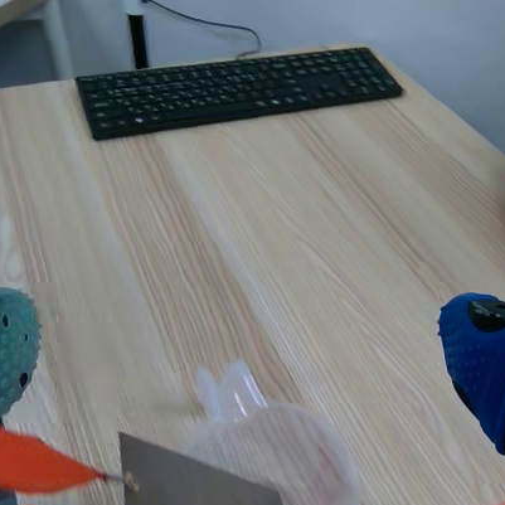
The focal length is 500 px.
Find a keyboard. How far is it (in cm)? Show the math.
Pixel: (241, 86)
Opposite edges: (83, 110), (386, 70)
Size in pixels = sqrt((386 - 83)**2 + (110 - 70)**2) = 306 px
Actual size ~ 40.7 cm
Depth = focal length * actual size / size in pixels = 500 * 40.7 / 306 = 66.5 cm
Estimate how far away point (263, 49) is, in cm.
81.7
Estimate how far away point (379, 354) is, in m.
0.40
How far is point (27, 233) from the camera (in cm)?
45.2
